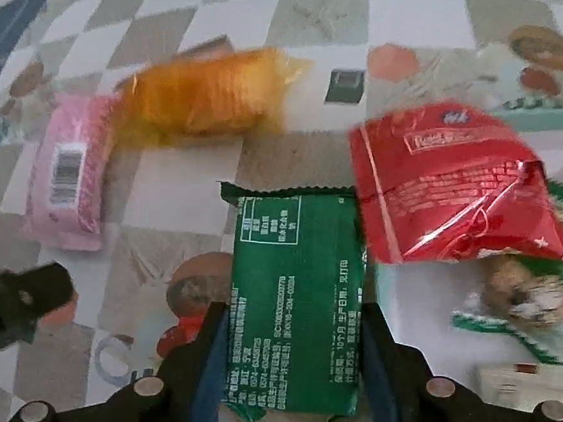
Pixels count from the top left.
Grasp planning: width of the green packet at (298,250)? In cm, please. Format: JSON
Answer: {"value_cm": 3.8}
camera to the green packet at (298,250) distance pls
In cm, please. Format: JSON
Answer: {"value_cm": 11.5}
